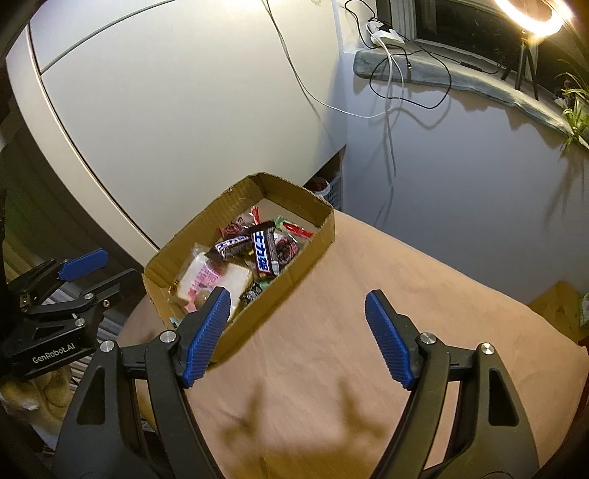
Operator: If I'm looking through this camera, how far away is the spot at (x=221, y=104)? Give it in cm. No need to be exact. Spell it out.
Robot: thirty-one centimetres
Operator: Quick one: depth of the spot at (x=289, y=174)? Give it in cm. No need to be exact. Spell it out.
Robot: fifty-four centimetres
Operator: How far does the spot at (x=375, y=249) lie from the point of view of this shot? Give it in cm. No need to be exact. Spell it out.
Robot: thirty-one centimetres
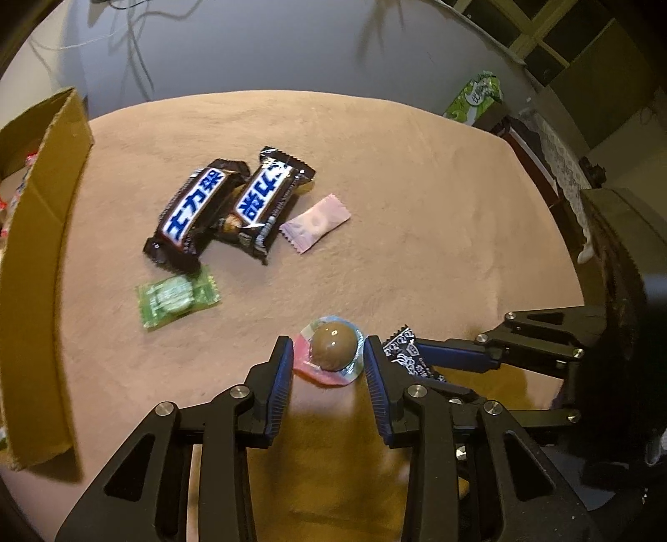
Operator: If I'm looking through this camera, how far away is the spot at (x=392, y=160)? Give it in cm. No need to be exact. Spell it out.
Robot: twenty-two centimetres
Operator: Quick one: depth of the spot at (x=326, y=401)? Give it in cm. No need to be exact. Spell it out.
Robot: thirteen centimetres
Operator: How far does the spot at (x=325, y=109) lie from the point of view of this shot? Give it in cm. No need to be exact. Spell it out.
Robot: twenty-two centimetres
